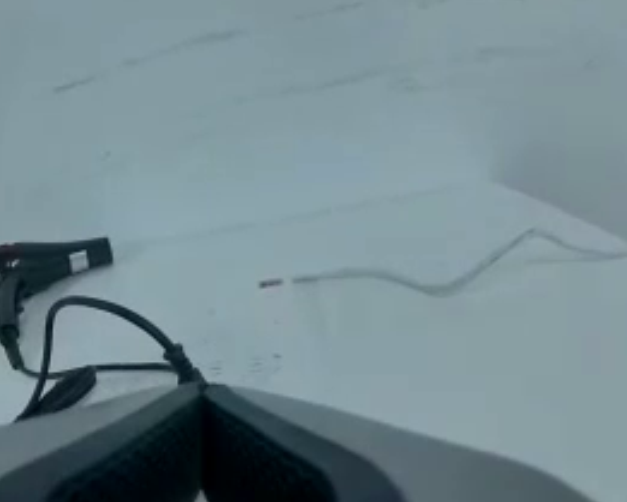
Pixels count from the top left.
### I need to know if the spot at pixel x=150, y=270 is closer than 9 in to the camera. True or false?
False.

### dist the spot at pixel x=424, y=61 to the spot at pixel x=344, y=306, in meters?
roughly 0.419 m

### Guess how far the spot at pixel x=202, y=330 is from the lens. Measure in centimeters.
It's 29.9 cm away.

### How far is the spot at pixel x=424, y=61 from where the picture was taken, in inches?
Close to 21.2 in.

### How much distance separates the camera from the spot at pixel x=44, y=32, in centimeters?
I'd say 42.0 cm.

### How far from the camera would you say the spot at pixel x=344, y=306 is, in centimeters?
Estimated at 35.7 cm.

